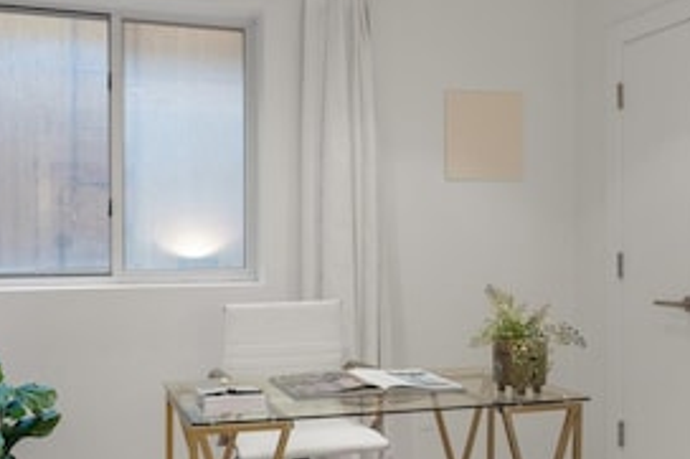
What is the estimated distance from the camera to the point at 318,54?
3.88 metres

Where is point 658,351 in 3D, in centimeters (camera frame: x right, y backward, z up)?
(144, -369, -56)

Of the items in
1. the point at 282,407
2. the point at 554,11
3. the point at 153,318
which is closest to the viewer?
the point at 282,407

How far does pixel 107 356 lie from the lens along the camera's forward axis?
359 centimetres

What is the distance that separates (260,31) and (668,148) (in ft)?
6.35

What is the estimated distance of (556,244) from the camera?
426 centimetres

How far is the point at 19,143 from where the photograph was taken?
12.2ft

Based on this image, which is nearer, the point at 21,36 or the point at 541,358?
the point at 541,358

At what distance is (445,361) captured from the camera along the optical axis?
4.05 metres

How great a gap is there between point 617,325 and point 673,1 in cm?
151

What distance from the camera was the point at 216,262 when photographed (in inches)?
156

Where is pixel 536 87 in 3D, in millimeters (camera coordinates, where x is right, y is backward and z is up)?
(993, -4285, 721)

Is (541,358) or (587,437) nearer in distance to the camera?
(541,358)

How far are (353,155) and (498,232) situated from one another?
885 mm

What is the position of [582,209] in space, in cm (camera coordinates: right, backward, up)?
(124, -427, 10)

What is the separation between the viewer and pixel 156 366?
144 inches

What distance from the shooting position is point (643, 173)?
12.5 feet

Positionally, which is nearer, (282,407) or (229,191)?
(282,407)

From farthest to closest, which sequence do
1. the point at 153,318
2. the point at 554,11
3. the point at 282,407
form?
the point at 554,11, the point at 153,318, the point at 282,407

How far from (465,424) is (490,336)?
5.55 feet

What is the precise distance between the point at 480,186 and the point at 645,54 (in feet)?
3.21

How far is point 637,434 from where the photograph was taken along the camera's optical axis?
149 inches

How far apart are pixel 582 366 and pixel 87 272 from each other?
2.48 m
